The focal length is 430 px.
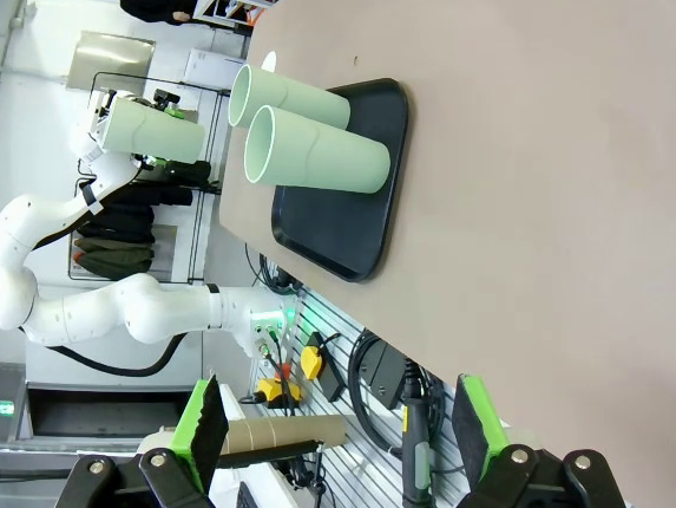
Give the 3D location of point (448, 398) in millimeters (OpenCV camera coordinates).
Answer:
(165, 213, 597)

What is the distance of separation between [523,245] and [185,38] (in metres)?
4.343

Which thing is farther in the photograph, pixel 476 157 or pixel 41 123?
pixel 41 123

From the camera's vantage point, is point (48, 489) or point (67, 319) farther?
point (48, 489)

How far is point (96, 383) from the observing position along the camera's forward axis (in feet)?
13.732

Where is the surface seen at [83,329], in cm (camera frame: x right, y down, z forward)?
(-58.8, 16.9, 85.9)

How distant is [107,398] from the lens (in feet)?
15.325

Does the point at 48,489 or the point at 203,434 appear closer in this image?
the point at 203,434

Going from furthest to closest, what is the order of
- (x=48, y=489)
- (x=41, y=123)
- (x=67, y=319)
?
(x=41, y=123) > (x=48, y=489) > (x=67, y=319)

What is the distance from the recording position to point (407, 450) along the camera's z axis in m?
0.584

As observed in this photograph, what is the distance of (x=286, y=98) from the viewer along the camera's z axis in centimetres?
54.1

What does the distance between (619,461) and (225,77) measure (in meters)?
4.264

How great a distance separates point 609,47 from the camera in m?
0.272

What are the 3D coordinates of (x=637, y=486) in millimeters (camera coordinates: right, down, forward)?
(223, 167, 226)

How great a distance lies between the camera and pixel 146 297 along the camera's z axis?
86.8cm

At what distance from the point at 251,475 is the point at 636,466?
3.374 ft

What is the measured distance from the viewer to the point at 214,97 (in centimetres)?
403.8

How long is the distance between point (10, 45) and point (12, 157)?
111.2cm

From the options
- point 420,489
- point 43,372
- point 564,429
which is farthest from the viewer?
point 43,372

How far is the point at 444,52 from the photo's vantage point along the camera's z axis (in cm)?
44.1

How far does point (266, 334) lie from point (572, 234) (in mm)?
817

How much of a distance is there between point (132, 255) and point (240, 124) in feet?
12.173

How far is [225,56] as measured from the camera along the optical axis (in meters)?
3.872
